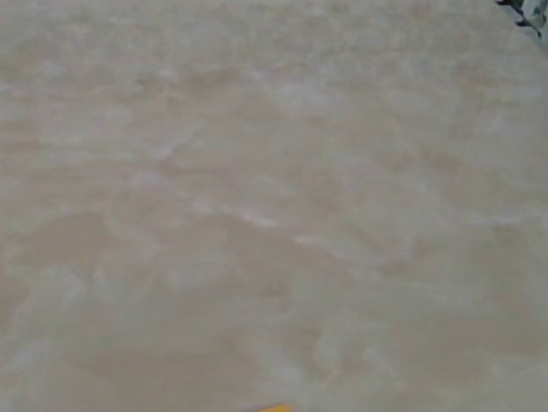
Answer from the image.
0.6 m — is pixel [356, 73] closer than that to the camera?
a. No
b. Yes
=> b
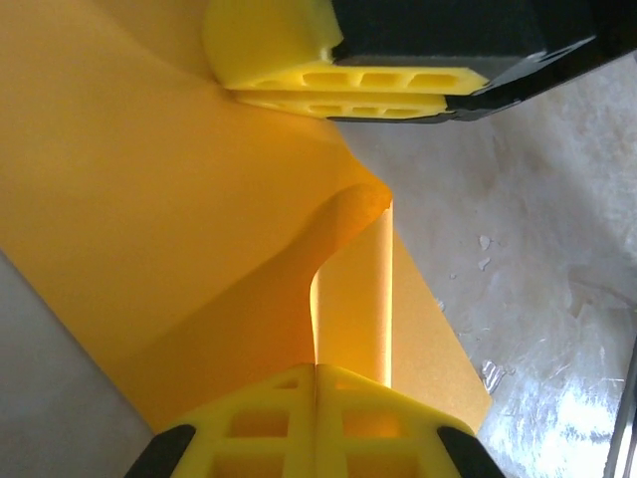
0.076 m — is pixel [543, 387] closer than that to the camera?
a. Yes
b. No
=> b
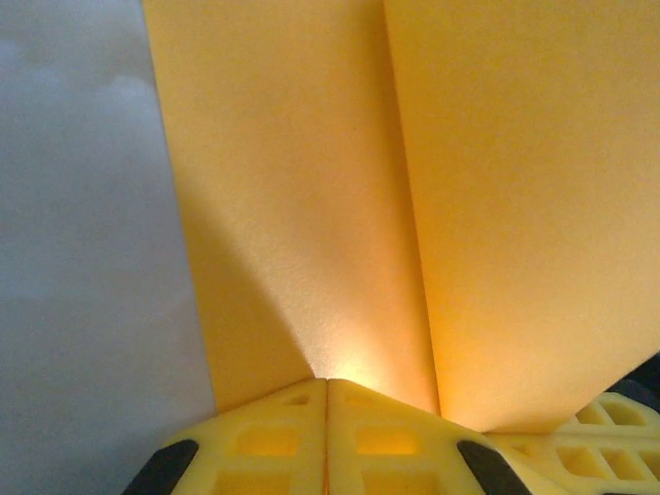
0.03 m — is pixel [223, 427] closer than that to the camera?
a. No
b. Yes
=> a
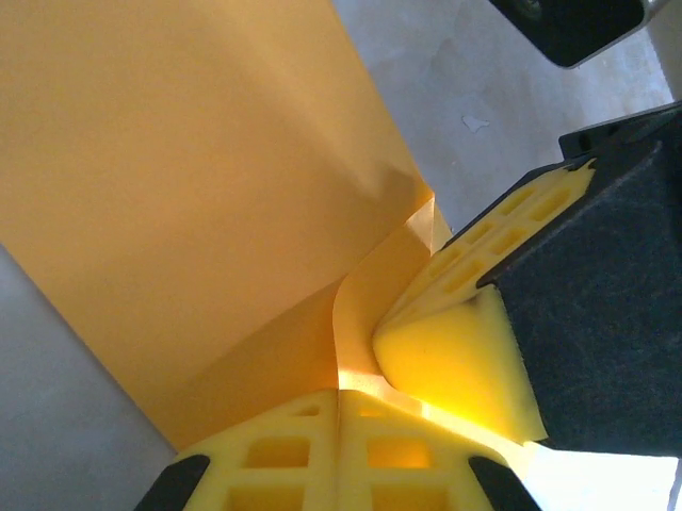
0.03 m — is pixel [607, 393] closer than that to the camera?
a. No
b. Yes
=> a
